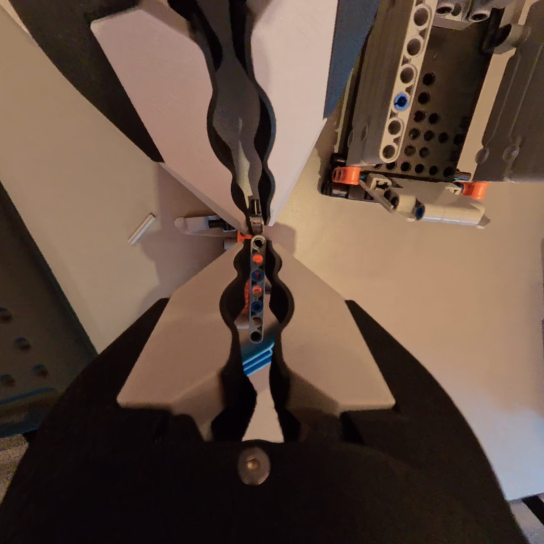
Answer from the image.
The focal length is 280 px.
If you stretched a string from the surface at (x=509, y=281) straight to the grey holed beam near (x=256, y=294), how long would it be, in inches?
7.5 inches.

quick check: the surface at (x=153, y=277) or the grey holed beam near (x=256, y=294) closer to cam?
The grey holed beam near (x=256, y=294).

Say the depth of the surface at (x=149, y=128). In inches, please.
3.5 inches.

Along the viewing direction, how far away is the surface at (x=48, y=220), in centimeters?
16.7 centimeters.

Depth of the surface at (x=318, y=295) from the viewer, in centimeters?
9.7 centimeters.

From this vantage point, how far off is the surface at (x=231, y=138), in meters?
0.164 meters.

